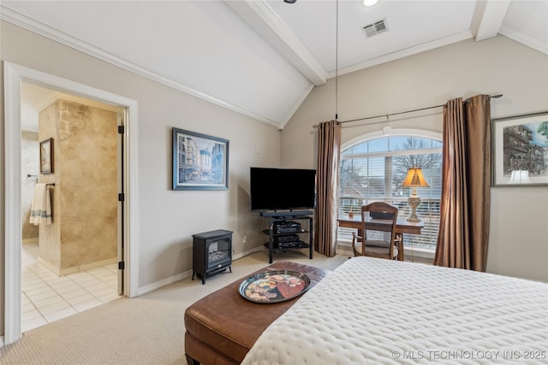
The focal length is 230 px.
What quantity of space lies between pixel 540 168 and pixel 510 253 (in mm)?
1105

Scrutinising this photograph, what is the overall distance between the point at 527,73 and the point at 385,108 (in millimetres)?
1622

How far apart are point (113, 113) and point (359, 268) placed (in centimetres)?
431

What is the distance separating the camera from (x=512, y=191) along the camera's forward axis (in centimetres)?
292

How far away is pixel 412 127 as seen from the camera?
360cm

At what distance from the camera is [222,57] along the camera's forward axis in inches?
121

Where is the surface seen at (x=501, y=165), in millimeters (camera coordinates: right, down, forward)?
(2942, -222, 2957)

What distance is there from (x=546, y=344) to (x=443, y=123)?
3254 mm

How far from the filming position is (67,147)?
3.31 metres

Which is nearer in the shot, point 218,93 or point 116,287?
point 116,287

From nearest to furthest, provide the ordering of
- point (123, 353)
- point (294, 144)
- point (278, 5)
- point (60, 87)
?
point (123, 353) < point (60, 87) < point (278, 5) < point (294, 144)

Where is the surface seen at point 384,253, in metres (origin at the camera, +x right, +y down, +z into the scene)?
(1.41, 0.91, 2.91)

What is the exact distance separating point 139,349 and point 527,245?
4.35 metres

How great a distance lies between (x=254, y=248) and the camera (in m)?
4.41

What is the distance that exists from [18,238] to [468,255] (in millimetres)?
4800

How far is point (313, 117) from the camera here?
4.55m

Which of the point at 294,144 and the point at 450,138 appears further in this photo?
the point at 294,144

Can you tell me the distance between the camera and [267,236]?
479cm

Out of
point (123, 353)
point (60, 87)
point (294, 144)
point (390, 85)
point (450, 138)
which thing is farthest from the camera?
point (294, 144)

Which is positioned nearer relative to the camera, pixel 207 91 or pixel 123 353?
pixel 123 353

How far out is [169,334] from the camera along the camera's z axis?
194 cm

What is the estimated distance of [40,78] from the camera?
1961mm

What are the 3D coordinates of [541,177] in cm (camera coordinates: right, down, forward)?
(324, -6, 276)
